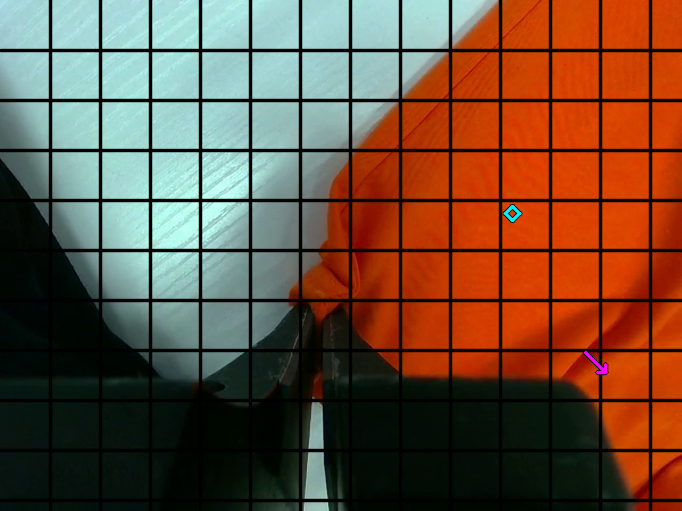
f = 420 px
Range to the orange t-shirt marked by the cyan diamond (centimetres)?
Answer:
14.6 cm
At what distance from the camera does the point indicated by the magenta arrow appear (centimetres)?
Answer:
16.4 cm
